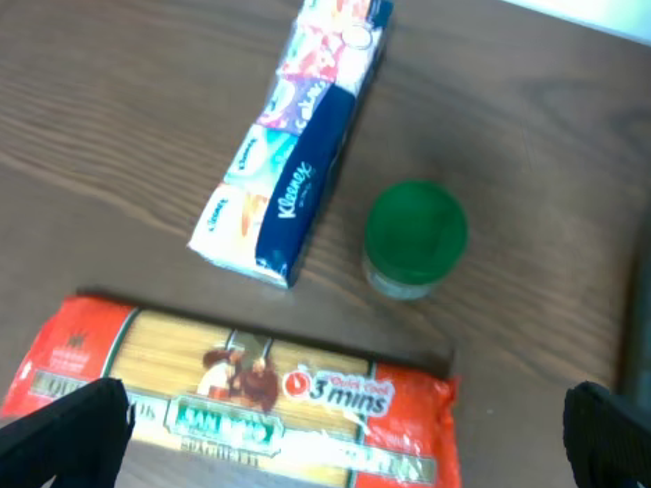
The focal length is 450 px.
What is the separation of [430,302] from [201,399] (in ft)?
0.604

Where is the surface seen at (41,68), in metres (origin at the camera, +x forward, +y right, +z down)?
(0.440, -0.271, -0.167)

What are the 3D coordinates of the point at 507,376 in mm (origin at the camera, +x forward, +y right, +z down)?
(336, 138, 101)

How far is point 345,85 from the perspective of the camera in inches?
14.01

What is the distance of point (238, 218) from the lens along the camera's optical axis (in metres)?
0.324

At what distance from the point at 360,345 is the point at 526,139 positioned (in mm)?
237

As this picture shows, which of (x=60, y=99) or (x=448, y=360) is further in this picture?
(x=60, y=99)

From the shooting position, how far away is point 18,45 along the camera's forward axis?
44.9 cm

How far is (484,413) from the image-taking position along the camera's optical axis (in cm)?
32.8

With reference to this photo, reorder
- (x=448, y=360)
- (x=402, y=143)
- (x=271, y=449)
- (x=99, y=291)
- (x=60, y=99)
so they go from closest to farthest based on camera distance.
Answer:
1. (x=271, y=449)
2. (x=448, y=360)
3. (x=99, y=291)
4. (x=402, y=143)
5. (x=60, y=99)

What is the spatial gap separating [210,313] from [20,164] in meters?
0.223

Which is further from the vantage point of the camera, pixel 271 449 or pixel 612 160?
pixel 612 160

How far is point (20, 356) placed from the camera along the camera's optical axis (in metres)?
0.353

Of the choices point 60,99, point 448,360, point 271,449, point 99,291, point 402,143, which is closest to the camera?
point 271,449

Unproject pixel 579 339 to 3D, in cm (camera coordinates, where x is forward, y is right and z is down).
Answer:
(34.2, 19.9, 7.5)

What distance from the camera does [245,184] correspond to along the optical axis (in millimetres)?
331

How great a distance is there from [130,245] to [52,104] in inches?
6.51

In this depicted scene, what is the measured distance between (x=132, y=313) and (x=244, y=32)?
287 mm

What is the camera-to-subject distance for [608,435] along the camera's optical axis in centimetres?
7.6

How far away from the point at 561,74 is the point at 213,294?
14.87 inches

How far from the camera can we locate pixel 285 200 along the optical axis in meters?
0.325

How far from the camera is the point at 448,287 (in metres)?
0.359

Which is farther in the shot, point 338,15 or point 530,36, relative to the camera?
point 530,36
